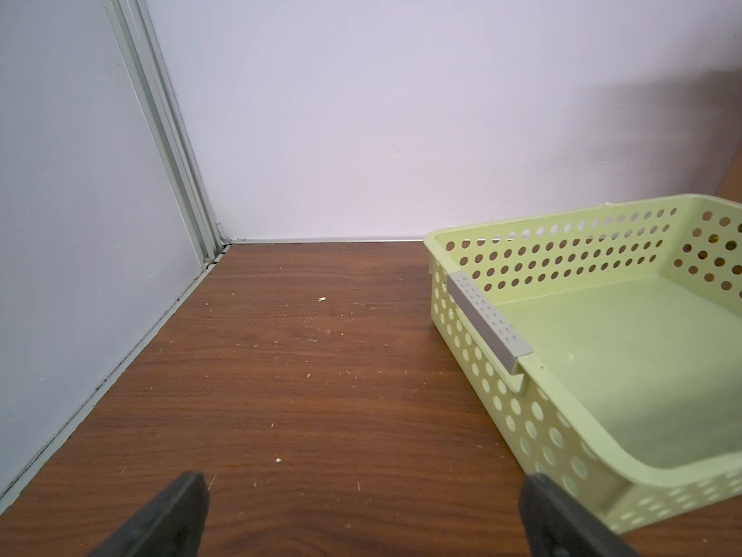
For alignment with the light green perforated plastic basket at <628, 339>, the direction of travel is right.
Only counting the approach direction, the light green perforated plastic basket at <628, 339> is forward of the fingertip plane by 17cm.
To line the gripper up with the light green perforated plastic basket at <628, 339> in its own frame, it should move 23cm right and 7cm down.
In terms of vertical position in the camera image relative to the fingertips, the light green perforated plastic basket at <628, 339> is further up.
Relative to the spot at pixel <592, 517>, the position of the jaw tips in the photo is higher.
